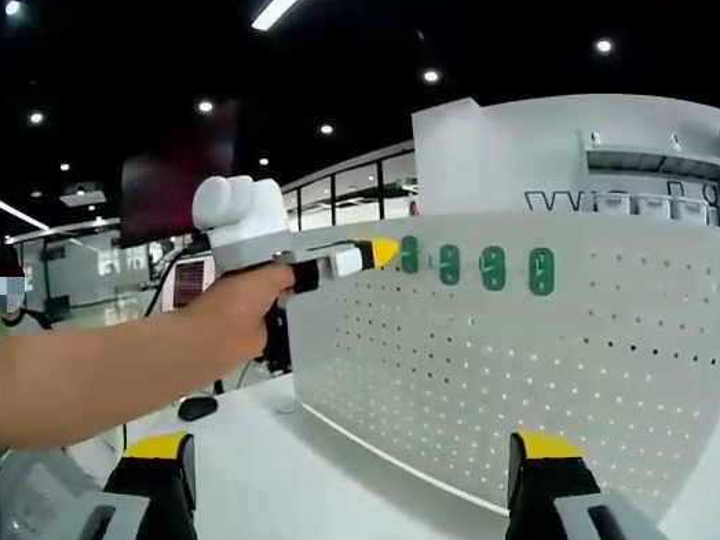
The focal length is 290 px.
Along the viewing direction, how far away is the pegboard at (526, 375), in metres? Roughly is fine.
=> 0.25 metres
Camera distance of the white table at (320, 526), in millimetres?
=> 257 millimetres
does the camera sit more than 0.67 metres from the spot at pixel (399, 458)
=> no
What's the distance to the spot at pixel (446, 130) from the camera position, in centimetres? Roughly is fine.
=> 264 centimetres
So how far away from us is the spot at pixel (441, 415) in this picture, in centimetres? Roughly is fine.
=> 33 centimetres
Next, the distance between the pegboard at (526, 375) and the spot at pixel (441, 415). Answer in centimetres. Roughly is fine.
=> 13 centimetres
